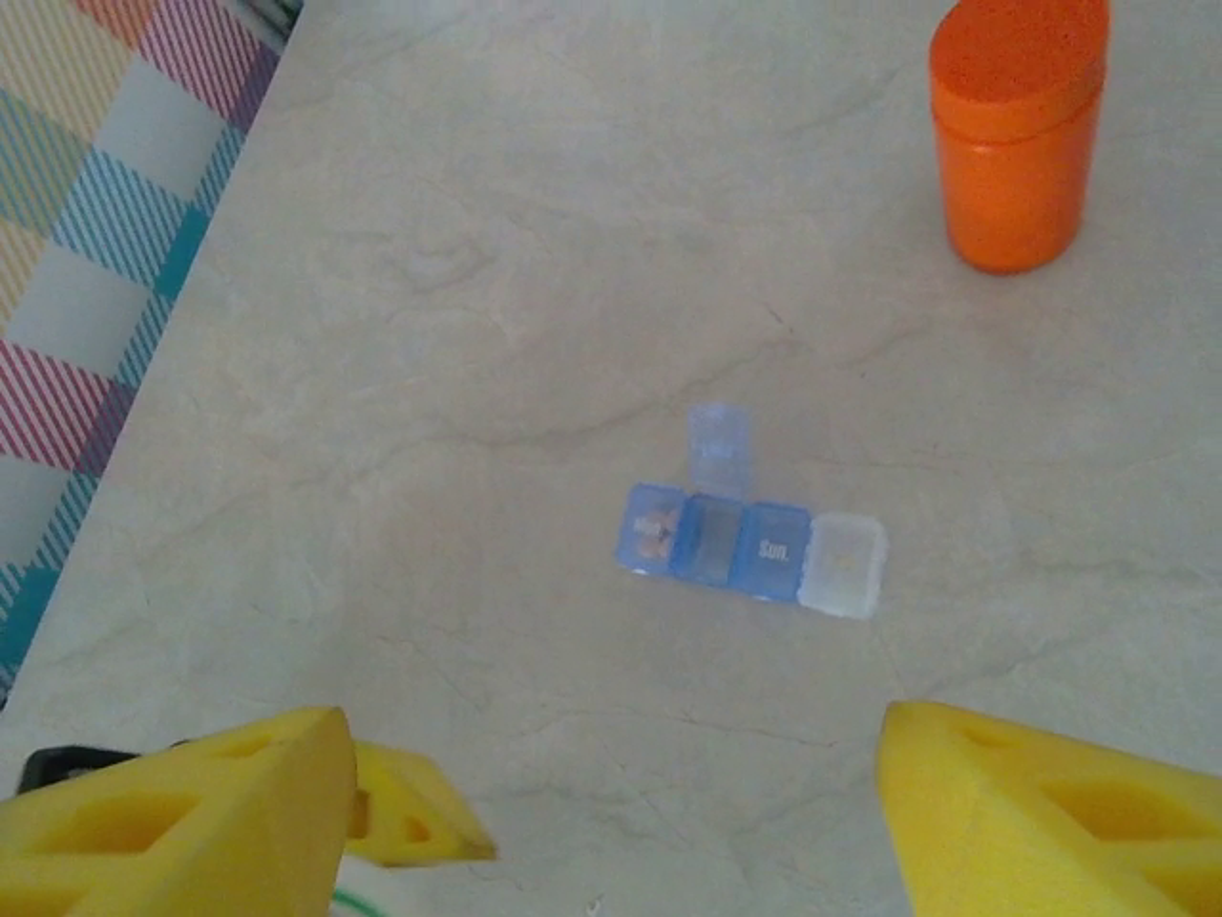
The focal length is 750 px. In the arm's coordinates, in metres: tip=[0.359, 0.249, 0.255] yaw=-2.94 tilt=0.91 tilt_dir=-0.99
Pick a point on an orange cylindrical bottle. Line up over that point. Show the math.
Orange cylindrical bottle: pixel (1016, 65)
Going straight down, the gripper lands at: (874, 741)
Error right in the picture ≈ 0.083 m
Error up in the picture ≈ 0.195 m
Picture right, in the arm's axes = (cos(yaw), sin(yaw)) = (cos(-2.94), sin(-2.94)) = (-0.980, -0.200)
Picture up, in the arm's axes = (-sin(yaw), cos(yaw)) = (0.200, -0.980)
Move = error right * picture right + error up * picture up = 0.083 * (-0.980, -0.200) + 0.195 * (0.200, -0.980) = (-0.042, -0.208) m
Target = tip + move = (0.359, 0.249) + (-0.042, -0.208) = (0.317, 0.041) m
Length of the move = sqrt((-0.042)^2 + (-0.208)^2) = 0.212 m
Lined up before moving (within 0.02 m)? 0.212 >= 0.02, so no
